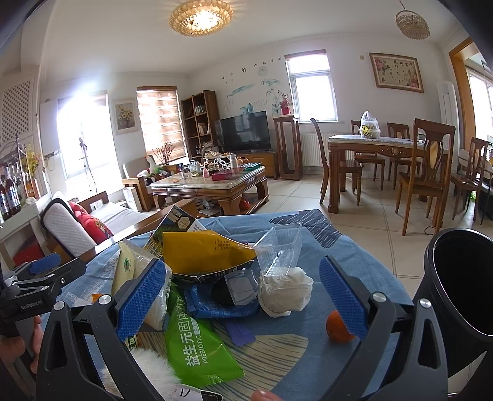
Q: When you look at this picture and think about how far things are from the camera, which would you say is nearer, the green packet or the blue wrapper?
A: The green packet.
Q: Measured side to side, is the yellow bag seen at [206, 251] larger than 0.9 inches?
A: Yep.
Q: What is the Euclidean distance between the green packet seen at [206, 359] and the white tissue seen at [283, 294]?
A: Roughly 4.0 inches.
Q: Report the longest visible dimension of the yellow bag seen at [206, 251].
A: Roughly 4.5 inches.
